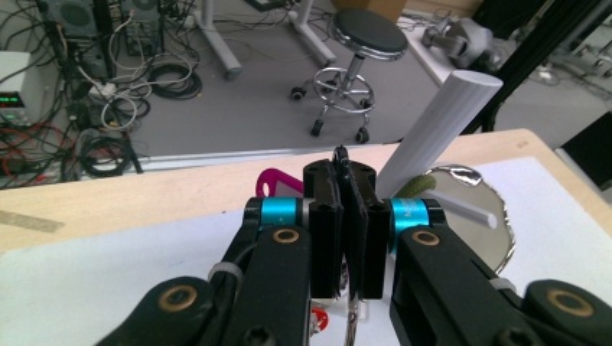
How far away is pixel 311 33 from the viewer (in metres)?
1.861

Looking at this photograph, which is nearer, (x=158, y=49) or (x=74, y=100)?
(x=74, y=100)

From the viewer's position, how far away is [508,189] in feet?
1.692

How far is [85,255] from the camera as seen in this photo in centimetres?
28.4

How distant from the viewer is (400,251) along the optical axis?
0.074 metres

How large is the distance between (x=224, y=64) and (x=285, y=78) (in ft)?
1.050

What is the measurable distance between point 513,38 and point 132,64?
291.8cm

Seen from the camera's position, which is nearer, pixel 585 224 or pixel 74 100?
pixel 585 224

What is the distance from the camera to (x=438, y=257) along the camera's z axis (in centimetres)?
6.5

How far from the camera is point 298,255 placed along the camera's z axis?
0.216ft

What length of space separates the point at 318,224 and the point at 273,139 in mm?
1294

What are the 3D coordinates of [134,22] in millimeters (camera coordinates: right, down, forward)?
(-719, -634, 1305)

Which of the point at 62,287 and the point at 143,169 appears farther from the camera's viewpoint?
the point at 143,169

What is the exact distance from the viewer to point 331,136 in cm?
146.9

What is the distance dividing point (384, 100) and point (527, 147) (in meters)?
1.208

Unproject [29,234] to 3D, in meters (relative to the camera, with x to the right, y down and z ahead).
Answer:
(-0.267, 0.059, 0.300)

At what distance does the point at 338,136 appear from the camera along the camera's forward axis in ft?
4.871
